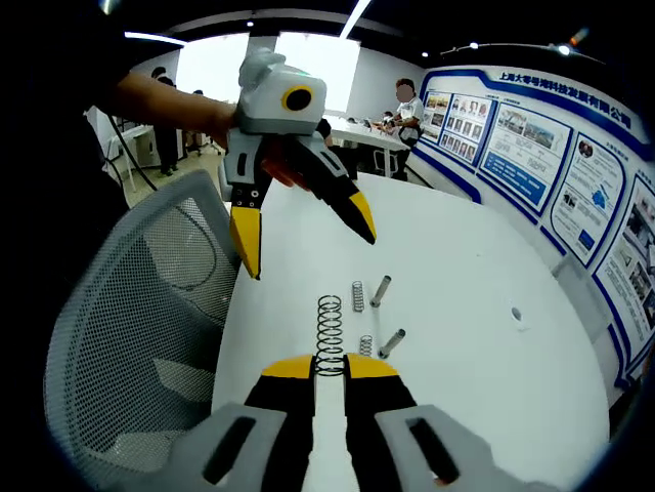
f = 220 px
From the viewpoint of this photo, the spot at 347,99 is 365.5 cm away.
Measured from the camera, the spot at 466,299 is 37.4 cm away.
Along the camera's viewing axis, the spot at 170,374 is 17.2 cm out.
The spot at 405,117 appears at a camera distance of 223.3 cm.
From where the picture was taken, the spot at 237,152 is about 15.2 cm away.
